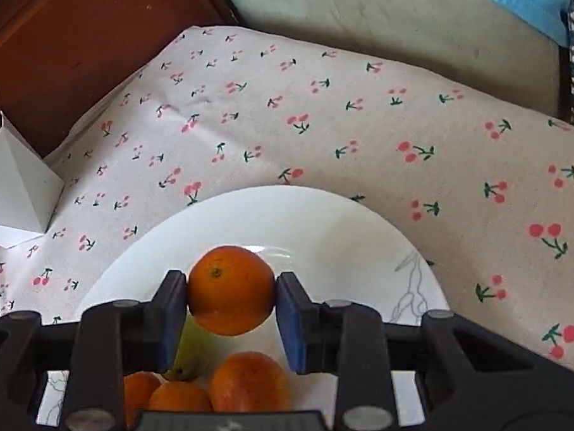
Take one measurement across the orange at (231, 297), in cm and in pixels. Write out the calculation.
Real size ≈ 2.6 cm
Edge pixels: (231, 246), (231, 335)
Size in pixels = 335 - 246 = 89 px
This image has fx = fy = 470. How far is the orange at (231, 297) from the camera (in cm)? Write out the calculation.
Distance = focal length * real size / size in pixels = 470 * 2.6 / 89 = 13.7 cm
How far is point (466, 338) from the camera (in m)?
0.077
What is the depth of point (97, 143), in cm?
39.8
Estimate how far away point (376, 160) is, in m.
0.223
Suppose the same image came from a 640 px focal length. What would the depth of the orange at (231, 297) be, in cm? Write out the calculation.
Distance = focal length * real size / size in pixels = 640 * 2.6 / 89 = 18.7 cm
